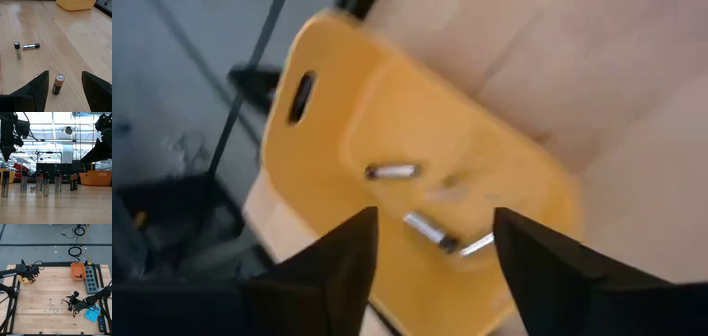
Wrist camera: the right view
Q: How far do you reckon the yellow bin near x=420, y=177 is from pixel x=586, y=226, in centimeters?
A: Around 13 cm.
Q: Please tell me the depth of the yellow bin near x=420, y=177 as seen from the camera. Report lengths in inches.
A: Around 10 in.
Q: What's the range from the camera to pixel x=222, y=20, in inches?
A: Around 67 in.
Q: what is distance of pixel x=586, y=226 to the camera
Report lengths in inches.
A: Around 8 in.
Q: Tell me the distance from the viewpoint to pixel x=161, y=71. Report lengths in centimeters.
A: Around 215 cm.
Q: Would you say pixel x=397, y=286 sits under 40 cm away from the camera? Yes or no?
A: Yes.
